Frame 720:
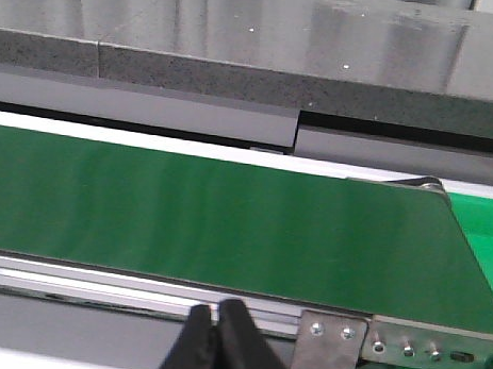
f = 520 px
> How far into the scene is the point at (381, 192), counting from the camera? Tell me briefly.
Close to 0.394 meters.
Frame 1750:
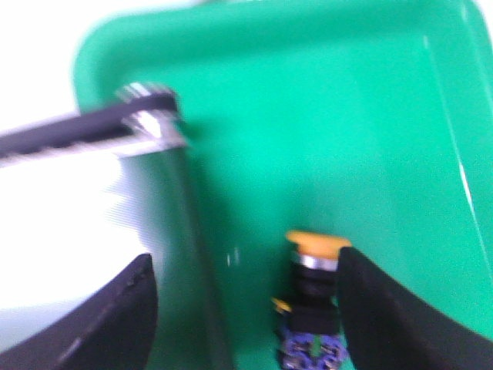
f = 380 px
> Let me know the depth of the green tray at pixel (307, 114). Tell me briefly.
Depth: 0.255 meters.
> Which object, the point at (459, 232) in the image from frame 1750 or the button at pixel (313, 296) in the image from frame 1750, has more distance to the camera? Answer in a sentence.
The point at (459, 232) in the image from frame 1750 is farther.
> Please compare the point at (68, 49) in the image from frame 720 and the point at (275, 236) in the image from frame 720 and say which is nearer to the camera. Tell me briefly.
The point at (275, 236) in the image from frame 720.
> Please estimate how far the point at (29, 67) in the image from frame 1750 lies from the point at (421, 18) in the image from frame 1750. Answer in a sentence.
It comes to 0.257 meters.
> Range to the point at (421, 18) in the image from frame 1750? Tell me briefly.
About 0.260 meters from the camera.
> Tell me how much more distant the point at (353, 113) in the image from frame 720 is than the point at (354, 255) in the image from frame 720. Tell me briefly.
Approximately 0.237 meters.
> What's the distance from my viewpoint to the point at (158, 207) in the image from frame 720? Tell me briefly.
Depth: 0.333 meters.
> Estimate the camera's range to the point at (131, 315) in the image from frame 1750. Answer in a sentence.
The depth is 0.091 meters.
